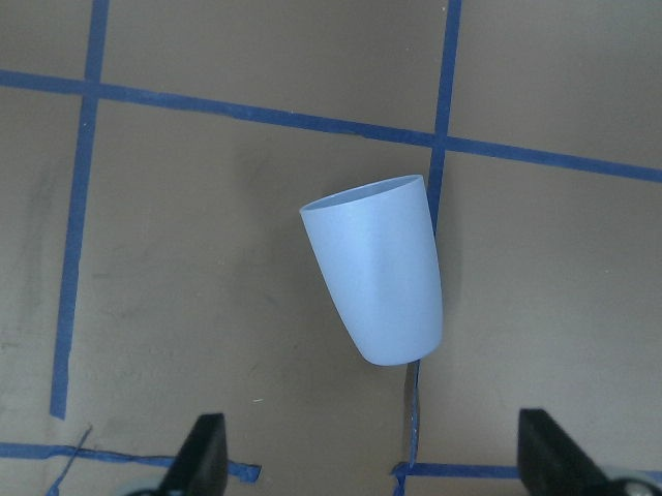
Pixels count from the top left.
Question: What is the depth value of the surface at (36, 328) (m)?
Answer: 0.311 m

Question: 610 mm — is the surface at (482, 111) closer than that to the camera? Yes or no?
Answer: Yes

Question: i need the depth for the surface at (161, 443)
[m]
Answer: 0.324 m

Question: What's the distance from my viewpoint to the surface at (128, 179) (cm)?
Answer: 31.6 cm

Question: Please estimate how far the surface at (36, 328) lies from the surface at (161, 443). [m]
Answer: 0.112 m

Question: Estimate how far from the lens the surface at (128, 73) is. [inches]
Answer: 12.4 in

